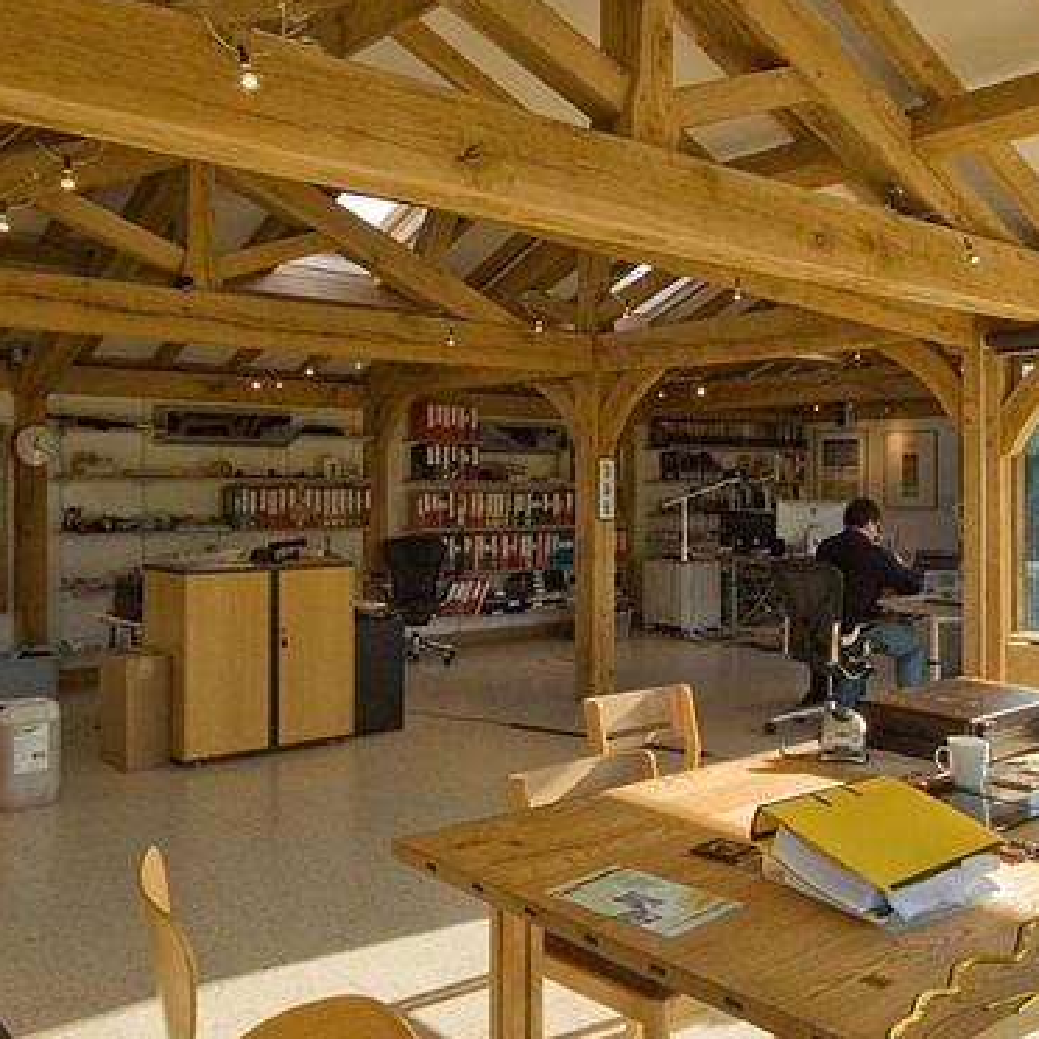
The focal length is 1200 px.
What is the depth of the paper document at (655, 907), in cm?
209.8
